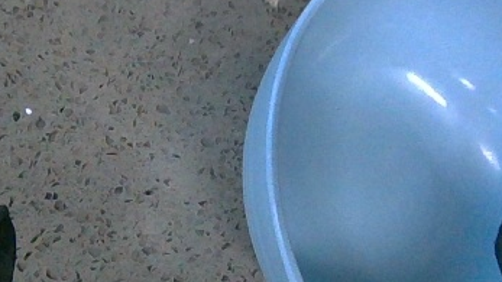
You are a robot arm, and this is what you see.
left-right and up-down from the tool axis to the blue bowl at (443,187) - 8.3 cm to the right, 6.3 cm down
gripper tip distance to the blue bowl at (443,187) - 13.8 cm
